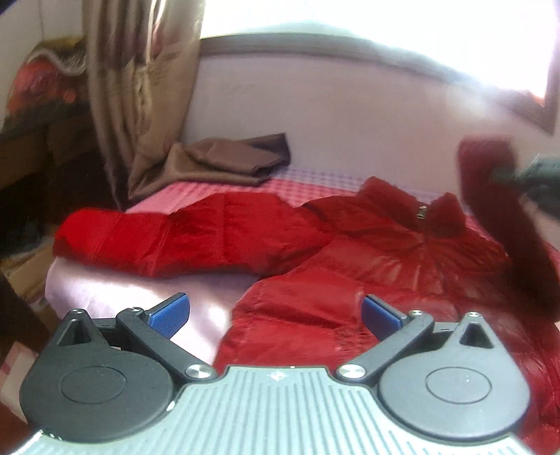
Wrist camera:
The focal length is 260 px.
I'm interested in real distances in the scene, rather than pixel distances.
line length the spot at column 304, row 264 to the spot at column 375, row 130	0.49 metres
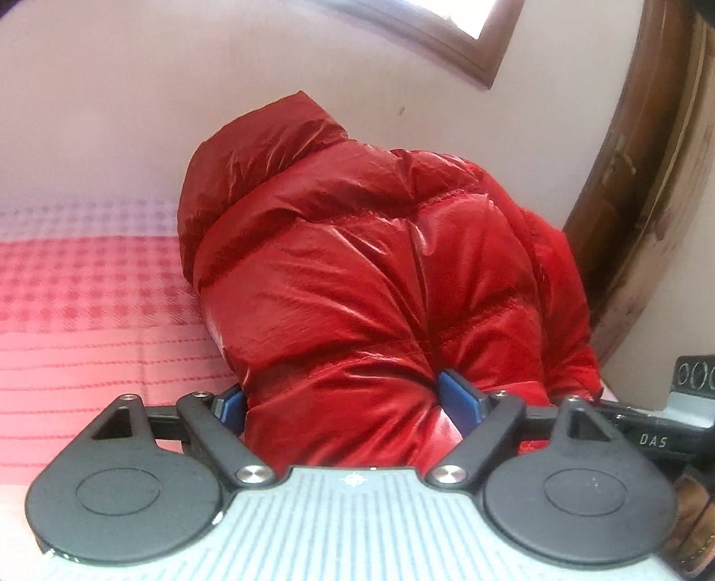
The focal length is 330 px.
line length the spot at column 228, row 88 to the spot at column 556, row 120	0.65 metres
